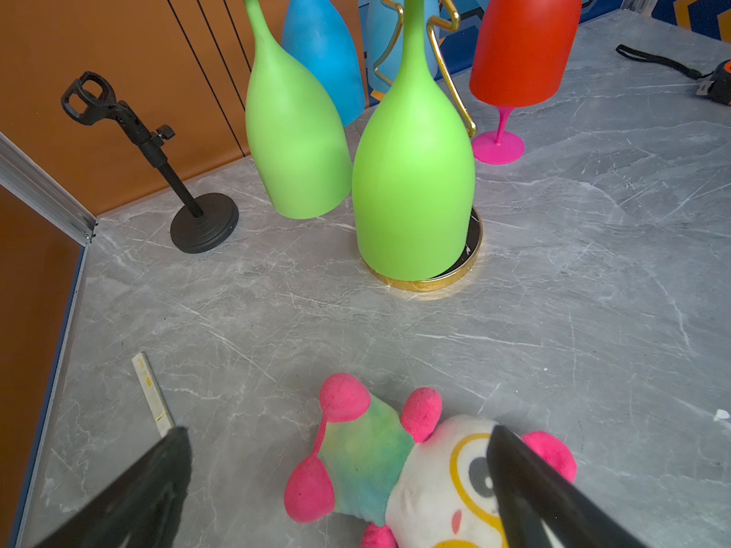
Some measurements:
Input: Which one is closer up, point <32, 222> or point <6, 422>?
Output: point <6, 422>
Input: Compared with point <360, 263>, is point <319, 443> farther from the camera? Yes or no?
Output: no
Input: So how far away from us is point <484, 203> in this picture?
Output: 43.5 cm
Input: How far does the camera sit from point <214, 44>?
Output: 46.1 cm
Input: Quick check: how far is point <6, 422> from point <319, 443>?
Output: 40.4 cm
